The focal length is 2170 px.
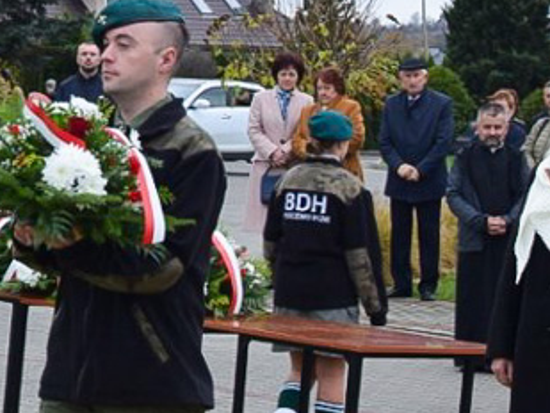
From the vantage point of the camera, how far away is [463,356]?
30.0 feet

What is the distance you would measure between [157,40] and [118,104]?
29cm

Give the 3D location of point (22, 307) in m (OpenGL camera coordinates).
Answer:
(-1.20, -0.48, -10.25)

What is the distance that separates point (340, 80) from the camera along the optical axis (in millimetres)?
16772

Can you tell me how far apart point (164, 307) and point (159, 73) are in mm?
716

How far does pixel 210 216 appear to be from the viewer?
6.65m

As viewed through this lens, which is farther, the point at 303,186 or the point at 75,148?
the point at 303,186

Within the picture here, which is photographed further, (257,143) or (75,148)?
(257,143)

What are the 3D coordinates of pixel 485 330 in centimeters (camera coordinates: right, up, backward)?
(153, -90, -1577)

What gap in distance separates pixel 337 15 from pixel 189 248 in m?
37.4

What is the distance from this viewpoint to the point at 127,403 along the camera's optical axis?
6.44 meters

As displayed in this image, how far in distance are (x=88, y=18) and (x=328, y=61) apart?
1909cm

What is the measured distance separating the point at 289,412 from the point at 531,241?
344cm

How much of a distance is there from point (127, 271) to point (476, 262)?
9711 millimetres

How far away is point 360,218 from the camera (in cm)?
1116

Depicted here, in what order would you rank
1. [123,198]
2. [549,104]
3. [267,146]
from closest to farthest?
[123,198] < [549,104] < [267,146]

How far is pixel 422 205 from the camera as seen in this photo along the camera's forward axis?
20.2 m

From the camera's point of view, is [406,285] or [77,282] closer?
[77,282]

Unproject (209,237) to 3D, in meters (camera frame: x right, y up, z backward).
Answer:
(-0.20, -0.09, -6.58)

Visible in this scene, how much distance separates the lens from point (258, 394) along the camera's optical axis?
1457 cm

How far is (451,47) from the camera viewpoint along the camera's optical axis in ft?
258

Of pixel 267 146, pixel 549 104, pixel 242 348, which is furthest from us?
pixel 267 146

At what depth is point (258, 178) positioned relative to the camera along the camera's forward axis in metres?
19.6
